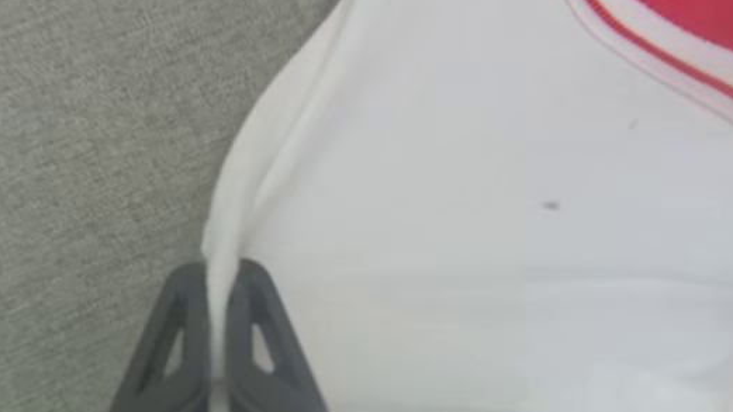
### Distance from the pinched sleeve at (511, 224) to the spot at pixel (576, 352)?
3.1 cm.

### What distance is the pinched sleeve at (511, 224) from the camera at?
14.7 cm.

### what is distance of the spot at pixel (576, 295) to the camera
15.0 cm.

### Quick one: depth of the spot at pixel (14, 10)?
13.8 cm.

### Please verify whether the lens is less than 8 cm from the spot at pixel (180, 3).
No.

